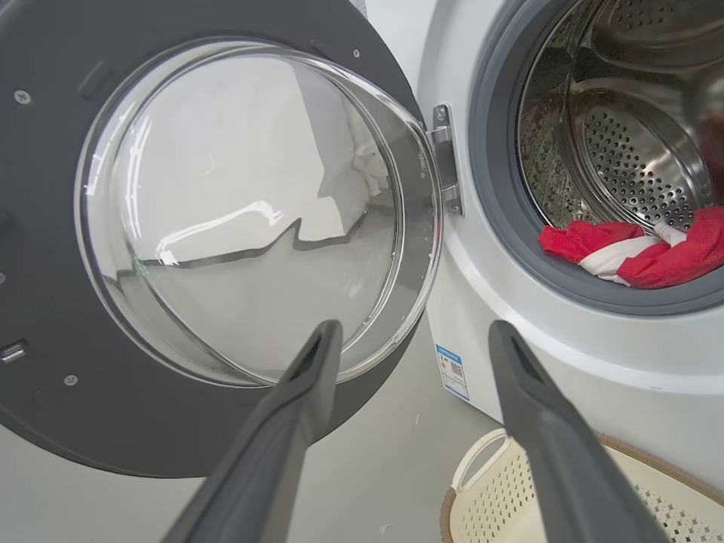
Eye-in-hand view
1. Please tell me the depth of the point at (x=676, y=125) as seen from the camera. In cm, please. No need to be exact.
Roughly 54cm from the viewpoint.
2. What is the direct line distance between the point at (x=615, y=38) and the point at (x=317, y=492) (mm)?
roughly 904mm
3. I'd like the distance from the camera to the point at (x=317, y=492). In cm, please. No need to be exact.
63cm from the camera.
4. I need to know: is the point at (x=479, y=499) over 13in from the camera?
yes
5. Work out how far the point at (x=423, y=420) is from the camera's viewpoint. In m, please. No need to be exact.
0.72m.
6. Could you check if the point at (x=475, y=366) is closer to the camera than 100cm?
yes
